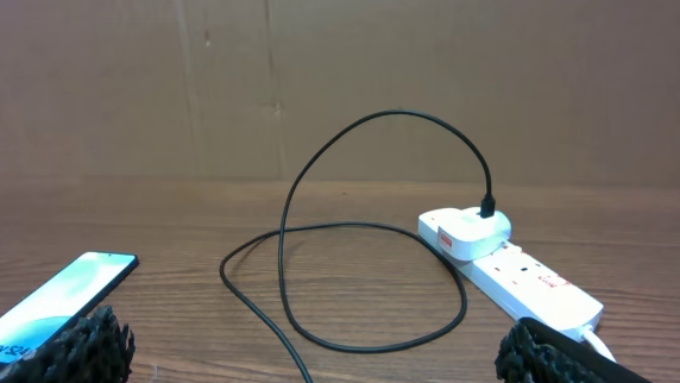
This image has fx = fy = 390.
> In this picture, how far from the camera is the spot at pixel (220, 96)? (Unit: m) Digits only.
0.613
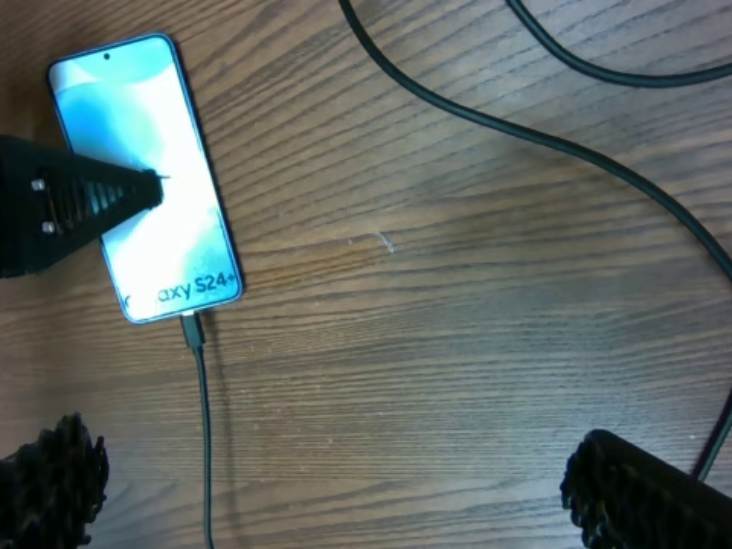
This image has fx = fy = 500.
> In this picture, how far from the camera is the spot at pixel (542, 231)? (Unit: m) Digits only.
0.241
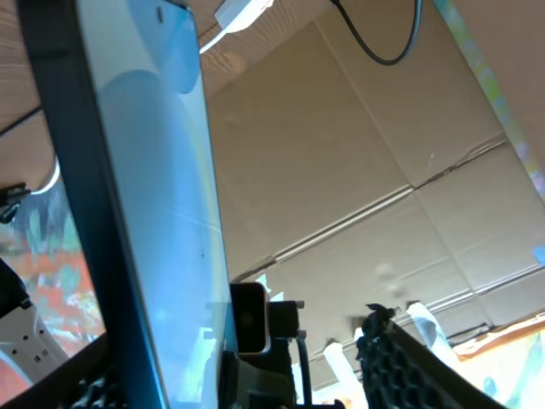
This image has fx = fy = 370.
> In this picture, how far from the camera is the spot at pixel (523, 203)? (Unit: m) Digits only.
0.873
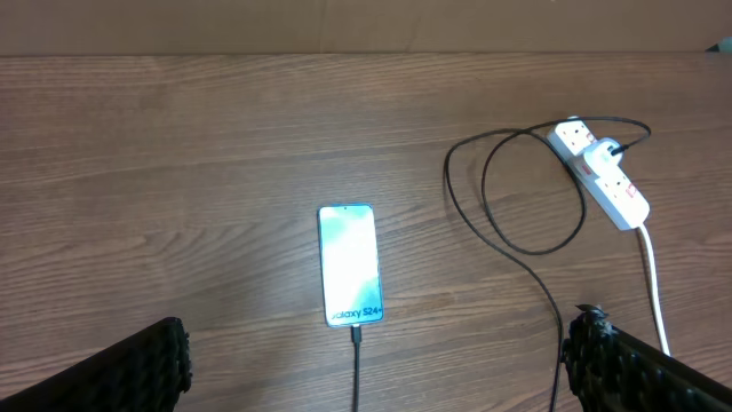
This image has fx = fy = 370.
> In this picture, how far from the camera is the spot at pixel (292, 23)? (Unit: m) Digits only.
0.508
